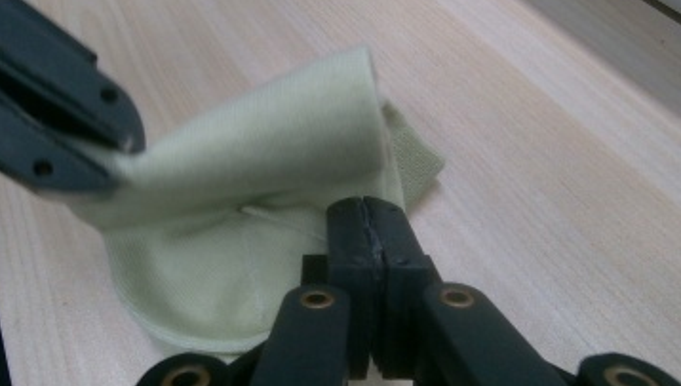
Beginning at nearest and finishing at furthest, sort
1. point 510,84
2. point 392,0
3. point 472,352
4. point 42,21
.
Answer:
point 472,352 < point 42,21 < point 510,84 < point 392,0

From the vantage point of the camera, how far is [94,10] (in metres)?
0.189

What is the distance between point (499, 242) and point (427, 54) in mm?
76

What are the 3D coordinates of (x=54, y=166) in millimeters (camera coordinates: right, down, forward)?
(-50, -5, 70)

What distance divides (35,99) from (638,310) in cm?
14.7

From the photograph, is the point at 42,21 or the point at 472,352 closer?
the point at 472,352

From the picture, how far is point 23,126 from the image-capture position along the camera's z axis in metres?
0.067

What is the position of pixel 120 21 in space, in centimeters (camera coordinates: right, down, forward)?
(-9.9, -7.7, 18.3)

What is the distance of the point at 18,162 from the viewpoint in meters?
0.067

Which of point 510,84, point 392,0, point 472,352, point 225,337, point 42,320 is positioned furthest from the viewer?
point 392,0

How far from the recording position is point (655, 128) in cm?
13.3

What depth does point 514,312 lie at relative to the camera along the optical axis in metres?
0.113

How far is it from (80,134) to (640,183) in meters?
0.147

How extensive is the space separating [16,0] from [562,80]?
6.02 inches

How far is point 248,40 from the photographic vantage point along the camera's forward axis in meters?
0.169

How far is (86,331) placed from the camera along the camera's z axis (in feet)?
0.399

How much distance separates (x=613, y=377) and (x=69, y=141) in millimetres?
97

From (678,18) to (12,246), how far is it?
9.67 inches

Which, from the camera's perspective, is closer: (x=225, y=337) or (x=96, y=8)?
(x=225, y=337)

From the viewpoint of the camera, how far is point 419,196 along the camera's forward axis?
0.427ft

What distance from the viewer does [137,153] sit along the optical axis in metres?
0.079

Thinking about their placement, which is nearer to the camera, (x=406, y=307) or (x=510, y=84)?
(x=406, y=307)

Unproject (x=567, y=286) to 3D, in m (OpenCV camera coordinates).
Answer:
(0.062, 0.026, 0.114)
